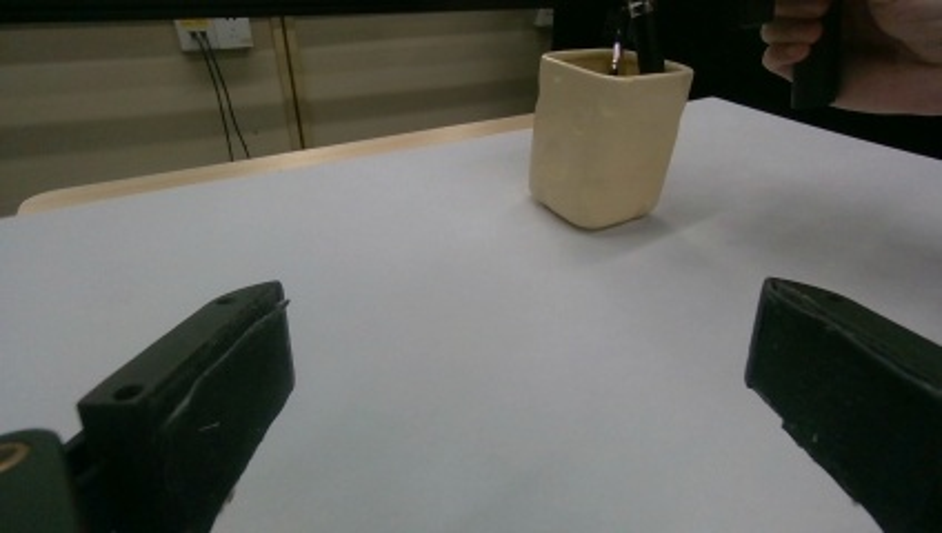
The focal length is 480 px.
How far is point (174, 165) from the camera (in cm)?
132.0
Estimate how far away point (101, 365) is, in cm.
22.7
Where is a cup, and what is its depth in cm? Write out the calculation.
Location: (607, 118)
Edge pixels: (597, 227), (615, 77)
Apparent size = √((615 − 597)² + (227 − 77)²) = 151 px
True size ≈ 10.0 cm
Depth = focal length × true size ÷ apparent size = 480 × 10.0 ÷ 151 = 31.8 cm
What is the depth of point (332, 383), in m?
0.223
